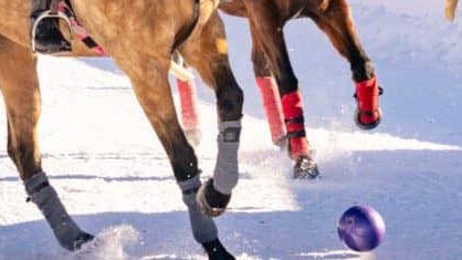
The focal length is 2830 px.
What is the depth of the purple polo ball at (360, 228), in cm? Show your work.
Edges: (336, 228), (385, 228)
Real span ≈ 21.2 cm
Span in pixels = 385 - 336 = 49 px
Depth = focal length * real span / span in pixels = 2830 * 21.2 / 49 = 1224.4 cm
